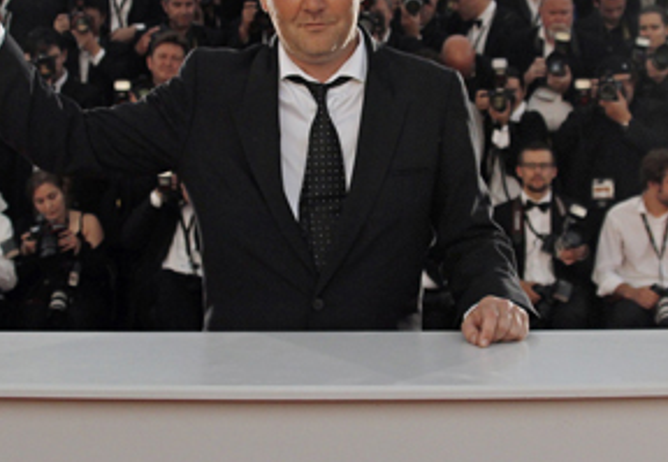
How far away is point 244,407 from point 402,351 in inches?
10.6

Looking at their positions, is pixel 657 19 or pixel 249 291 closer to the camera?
pixel 249 291

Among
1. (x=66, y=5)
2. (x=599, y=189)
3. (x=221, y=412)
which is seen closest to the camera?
(x=221, y=412)

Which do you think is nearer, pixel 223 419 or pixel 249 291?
pixel 223 419

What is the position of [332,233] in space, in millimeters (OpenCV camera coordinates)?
(-2, 3, 1736)

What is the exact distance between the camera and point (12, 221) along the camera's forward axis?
16.0 feet

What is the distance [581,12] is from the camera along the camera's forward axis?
222 inches

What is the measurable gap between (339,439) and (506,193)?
3.33 metres

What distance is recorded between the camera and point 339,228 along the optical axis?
1.71 metres

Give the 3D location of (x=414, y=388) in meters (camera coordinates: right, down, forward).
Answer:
(0.09, 0.18, 1.32)

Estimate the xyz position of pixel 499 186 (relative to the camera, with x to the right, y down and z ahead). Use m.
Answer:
(0.66, -0.18, 4.58)

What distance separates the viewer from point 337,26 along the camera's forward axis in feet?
5.52

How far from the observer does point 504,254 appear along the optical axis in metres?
1.76

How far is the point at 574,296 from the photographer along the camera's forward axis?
14.6 ft

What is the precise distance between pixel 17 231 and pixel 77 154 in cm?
324

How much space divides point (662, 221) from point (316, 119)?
305 cm

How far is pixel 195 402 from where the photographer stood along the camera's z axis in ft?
4.41

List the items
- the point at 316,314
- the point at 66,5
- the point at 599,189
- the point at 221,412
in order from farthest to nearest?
the point at 66,5, the point at 599,189, the point at 316,314, the point at 221,412

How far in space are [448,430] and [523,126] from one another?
3367 millimetres

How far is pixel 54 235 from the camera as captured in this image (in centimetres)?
448

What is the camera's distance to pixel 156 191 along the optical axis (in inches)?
175

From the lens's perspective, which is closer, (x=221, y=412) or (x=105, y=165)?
(x=221, y=412)

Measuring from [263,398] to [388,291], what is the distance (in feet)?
1.63
